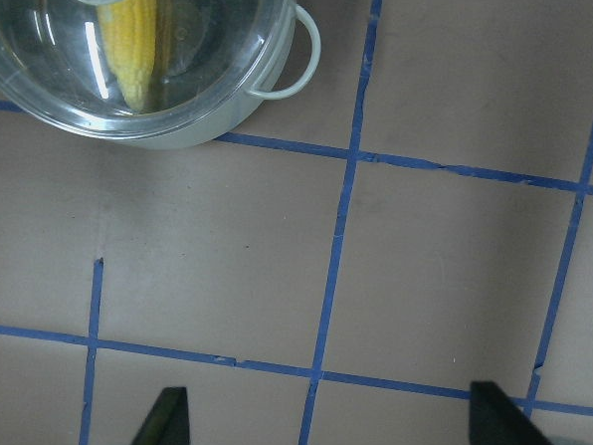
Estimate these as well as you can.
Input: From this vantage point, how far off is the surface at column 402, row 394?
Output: 502 mm
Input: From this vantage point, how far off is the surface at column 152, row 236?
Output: 479 mm
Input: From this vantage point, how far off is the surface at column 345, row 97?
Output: 457 mm
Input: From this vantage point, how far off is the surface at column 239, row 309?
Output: 490 mm
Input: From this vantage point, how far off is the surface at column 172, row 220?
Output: 477 mm
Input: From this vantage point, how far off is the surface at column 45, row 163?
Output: 470 mm
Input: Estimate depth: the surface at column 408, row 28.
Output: 447 mm
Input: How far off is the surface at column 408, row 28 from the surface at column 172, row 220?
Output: 303 mm
